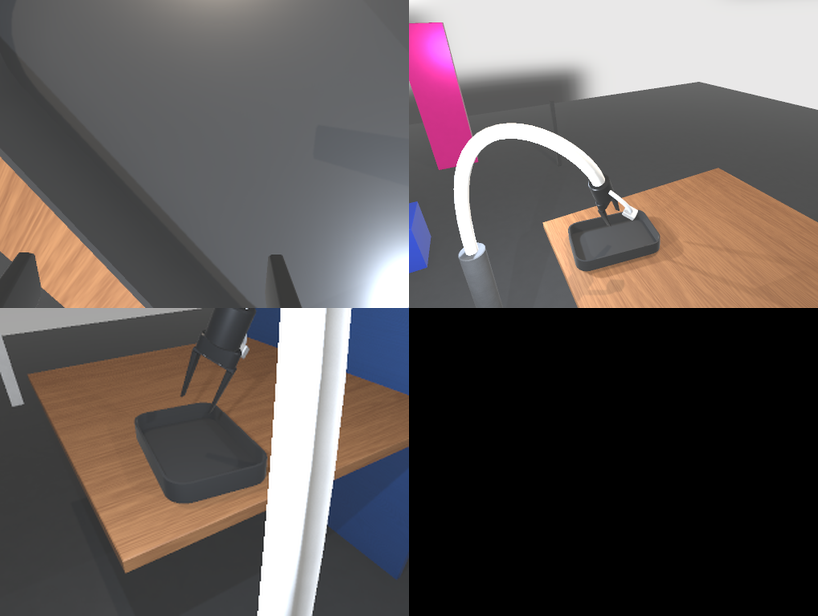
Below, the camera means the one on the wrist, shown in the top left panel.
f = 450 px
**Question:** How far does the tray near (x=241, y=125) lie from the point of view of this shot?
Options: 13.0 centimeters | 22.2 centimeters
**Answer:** 22.2 centimeters

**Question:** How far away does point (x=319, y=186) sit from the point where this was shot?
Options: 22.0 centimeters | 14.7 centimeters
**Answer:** 22.0 centimeters

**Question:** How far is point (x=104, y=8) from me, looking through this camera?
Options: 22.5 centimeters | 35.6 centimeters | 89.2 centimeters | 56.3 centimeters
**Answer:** 22.5 centimeters

